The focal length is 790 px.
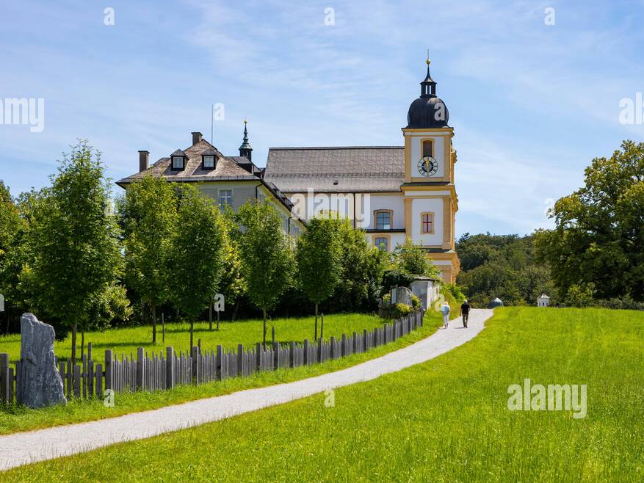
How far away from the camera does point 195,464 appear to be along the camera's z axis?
997 cm

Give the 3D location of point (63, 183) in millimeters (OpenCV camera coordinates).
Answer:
(-7147, -1594, 22018)

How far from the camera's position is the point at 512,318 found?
42450mm

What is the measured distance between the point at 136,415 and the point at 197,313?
13531mm

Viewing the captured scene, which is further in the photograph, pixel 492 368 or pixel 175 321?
pixel 175 321

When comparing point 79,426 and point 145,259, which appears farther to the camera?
point 145,259

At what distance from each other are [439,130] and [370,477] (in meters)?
64.9

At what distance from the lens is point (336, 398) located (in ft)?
55.3

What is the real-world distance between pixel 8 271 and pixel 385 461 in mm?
34758

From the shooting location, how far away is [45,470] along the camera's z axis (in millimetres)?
9673

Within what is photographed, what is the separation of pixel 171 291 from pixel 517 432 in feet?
61.4

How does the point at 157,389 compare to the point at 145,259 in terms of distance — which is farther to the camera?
the point at 145,259

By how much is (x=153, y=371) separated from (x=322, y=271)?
1596cm

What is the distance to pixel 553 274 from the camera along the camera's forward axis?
56.0 meters

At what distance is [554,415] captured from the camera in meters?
14.5

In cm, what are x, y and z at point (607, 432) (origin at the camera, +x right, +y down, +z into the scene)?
(452, 303, 1250)

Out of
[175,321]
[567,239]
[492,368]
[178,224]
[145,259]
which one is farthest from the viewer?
[567,239]

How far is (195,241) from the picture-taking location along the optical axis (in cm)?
2811

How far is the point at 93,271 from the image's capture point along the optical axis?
21.6 m

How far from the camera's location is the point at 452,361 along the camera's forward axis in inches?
1009

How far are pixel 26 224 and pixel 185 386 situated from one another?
22073 mm

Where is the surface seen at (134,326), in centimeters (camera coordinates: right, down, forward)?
(-1051, 474, 4445)

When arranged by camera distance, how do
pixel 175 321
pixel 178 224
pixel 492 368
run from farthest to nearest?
pixel 175 321 > pixel 178 224 > pixel 492 368
